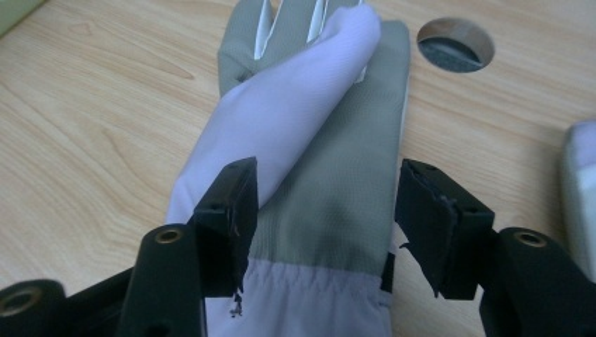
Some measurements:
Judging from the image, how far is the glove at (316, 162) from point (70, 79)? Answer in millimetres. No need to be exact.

~184 mm.

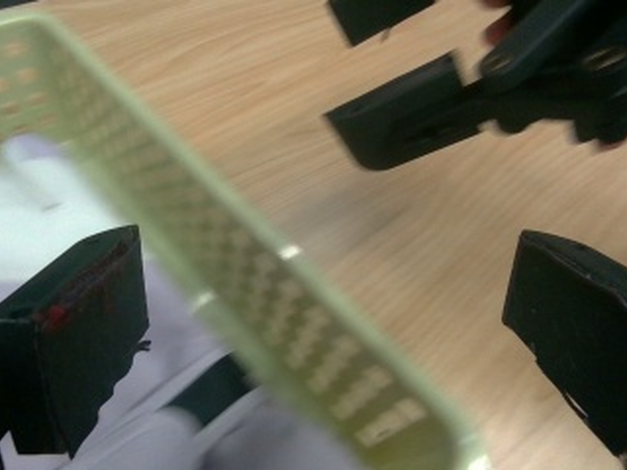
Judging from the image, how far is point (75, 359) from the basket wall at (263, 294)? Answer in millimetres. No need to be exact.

~118 mm.

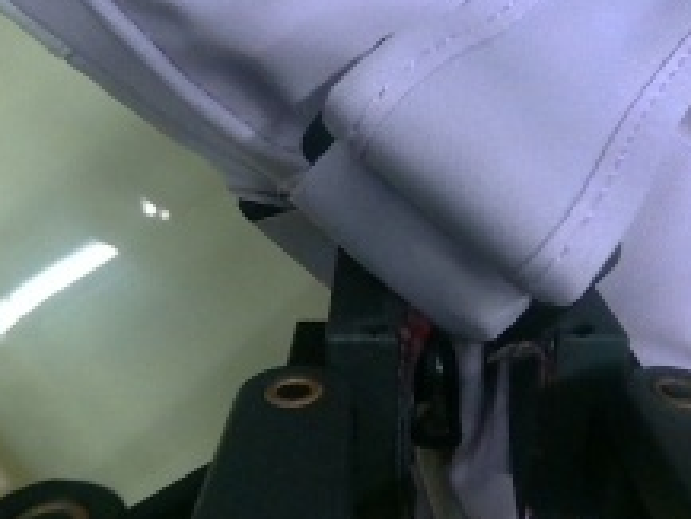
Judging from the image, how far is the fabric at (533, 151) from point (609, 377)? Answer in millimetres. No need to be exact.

~26 mm.

